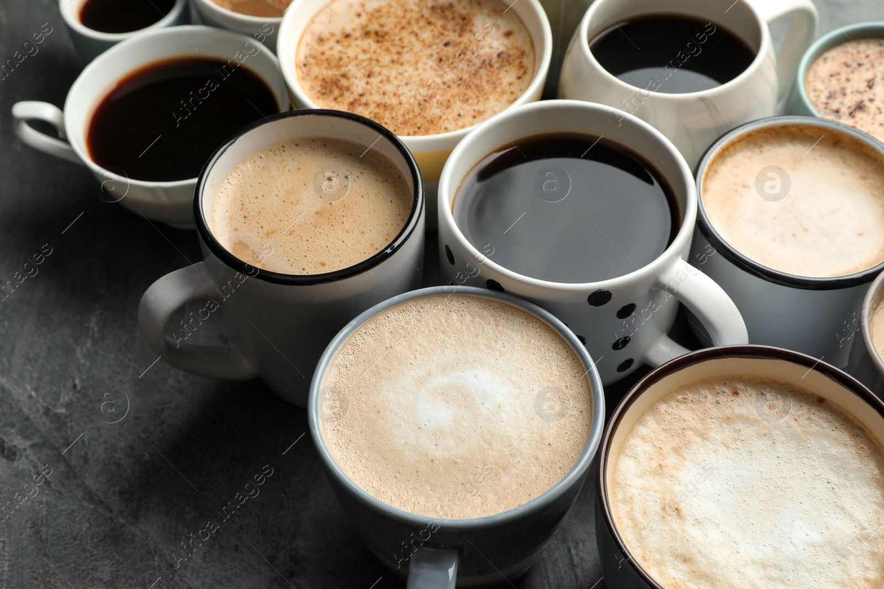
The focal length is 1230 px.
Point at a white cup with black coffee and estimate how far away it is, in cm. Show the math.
Pixel: (582, 228)
Opposite edges: (465, 138), (743, 341)
Size in the image = sqrt((743 - 465)^2 + (341 - 138)^2) = 344 px
Actual size: about 11.5 cm
Depth = focal length * actual size / size in the image = 1230 * 11.5 / 344 = 41.1 cm
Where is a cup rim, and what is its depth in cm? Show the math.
Pixel: (474, 521)
Opposite edges: (307, 407), (604, 420)
Size in the image = sqrt((604 - 307)^2 + (420 - 407)^2) = 297 px
Actual size: about 8.7 cm
Depth = focal length * actual size / size in the image = 1230 * 8.7 / 297 = 36.0 cm
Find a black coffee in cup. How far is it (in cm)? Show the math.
Pixel: (568, 208)
Opposite edges: (454, 201), (679, 216)
Size in the image = sqrt((679 - 454)^2 + (216 - 201)^2) = 225 px
Actual size: about 7.6 cm
Depth = focal length * actual size / size in the image = 1230 * 7.6 / 225 = 41.5 cm
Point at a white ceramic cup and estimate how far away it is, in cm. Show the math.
Pixel: (611, 301)
Opposite edges: (473, 132), (725, 344)
Size in the image = sqrt((725 - 473)^2 + (344 - 132)^2) = 329 px
Actual size: about 10.6 cm
Depth = focal length * actual size / size in the image = 1230 * 10.6 / 329 = 39.6 cm
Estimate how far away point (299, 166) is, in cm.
41.3
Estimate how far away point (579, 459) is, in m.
0.36
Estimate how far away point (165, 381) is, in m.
0.45
